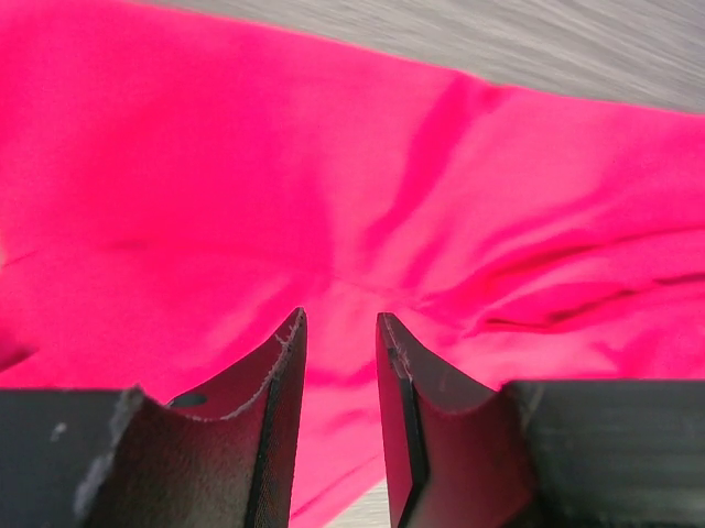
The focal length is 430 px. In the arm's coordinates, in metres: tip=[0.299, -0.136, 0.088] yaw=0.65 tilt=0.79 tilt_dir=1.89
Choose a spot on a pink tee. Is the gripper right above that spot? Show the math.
Pink tee: at (219, 165)
Spot straight below the gripper: (300, 284)
Gap right in the picture ≈ -0.036 m
Gap up in the picture ≈ 0.056 m
Picture right, in the arm's axes = (cos(yaw), sin(yaw)) = (cos(0.65), sin(0.65)) = (0.796, 0.605)
Picture up, in the arm's axes = (-sin(yaw), cos(yaw)) = (-0.605, 0.796)
Move = gap right · picture right + gap up · picture up = -0.036 · (0.796, 0.605) + 0.056 · (-0.605, 0.796) = (-0.063, 0.023) m
New position = tip + move = (0.299, -0.136) + (-0.063, 0.023) = (0.236, -0.113) m
Distance to move = √((-0.063)² + 0.023²) = 0.067 m
Lined up (within 0.02 m)? 0.067 ≥ 0.02, so no
